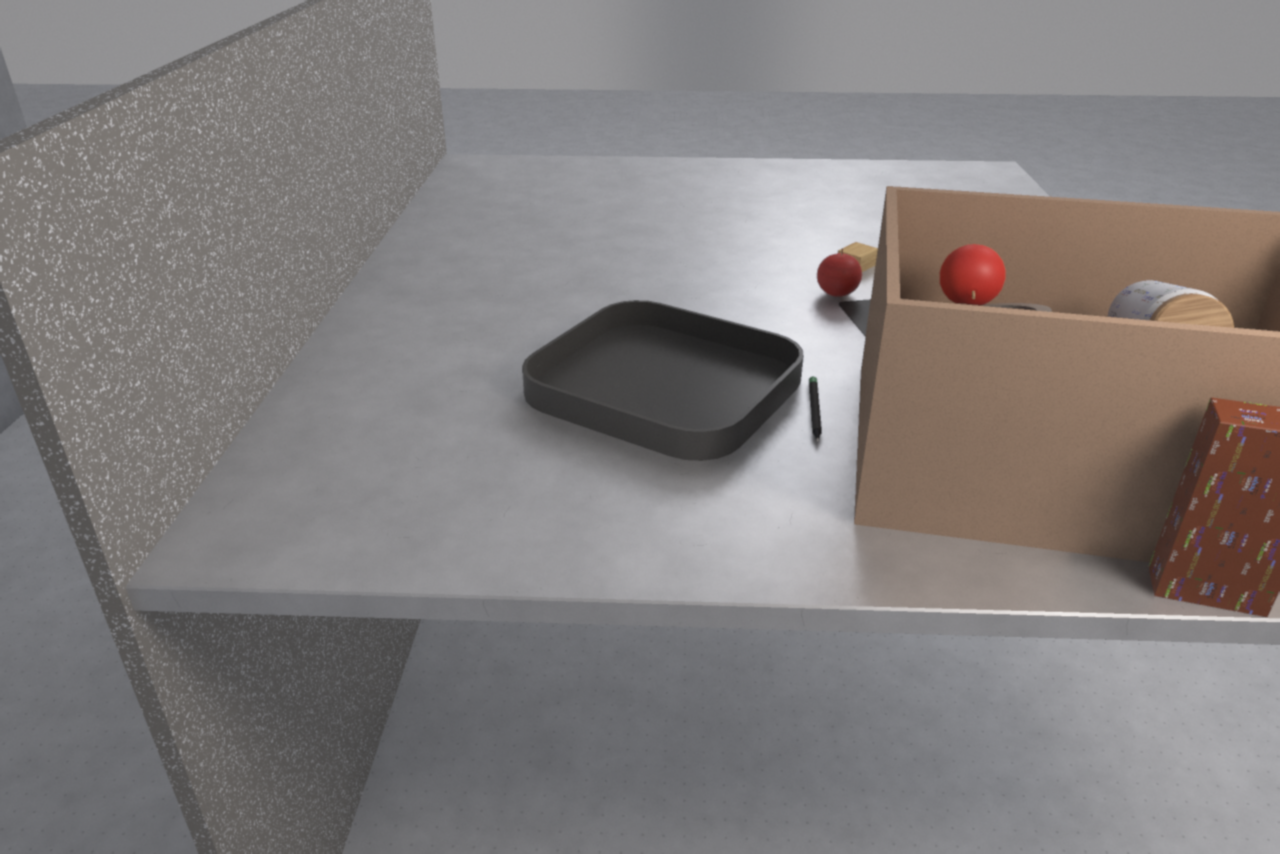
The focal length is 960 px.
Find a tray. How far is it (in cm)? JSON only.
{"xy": [664, 378], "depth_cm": 110.0}
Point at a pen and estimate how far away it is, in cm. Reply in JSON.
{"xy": [815, 407], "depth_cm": 103.1}
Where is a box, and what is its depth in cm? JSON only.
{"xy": [1225, 514], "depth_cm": 73.7}
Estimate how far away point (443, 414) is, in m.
1.038
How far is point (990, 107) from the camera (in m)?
4.993
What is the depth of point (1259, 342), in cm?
71.2
